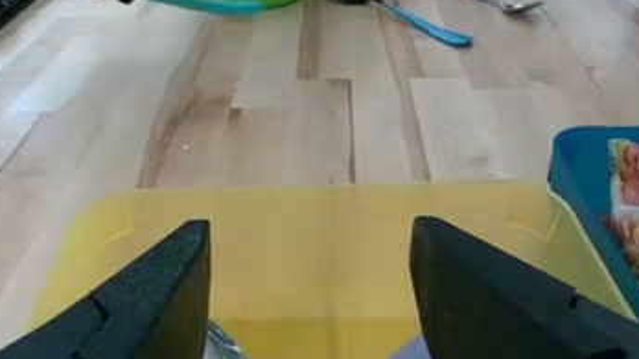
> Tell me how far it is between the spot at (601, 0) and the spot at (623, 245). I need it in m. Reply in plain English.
The direct distance between the spot at (601, 0) and the spot at (623, 245) works out to 0.439 m.
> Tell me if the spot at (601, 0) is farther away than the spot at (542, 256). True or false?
true
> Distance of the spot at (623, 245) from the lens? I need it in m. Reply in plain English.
The distance from the camera to the spot at (623, 245) comes out to 0.230 m.
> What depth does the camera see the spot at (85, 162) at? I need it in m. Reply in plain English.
Measured from the camera, the spot at (85, 162) is 0.381 m away.
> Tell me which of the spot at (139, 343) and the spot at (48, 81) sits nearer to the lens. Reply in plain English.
Measured from the camera, the closer of the spot at (139, 343) and the spot at (48, 81) is the spot at (139, 343).
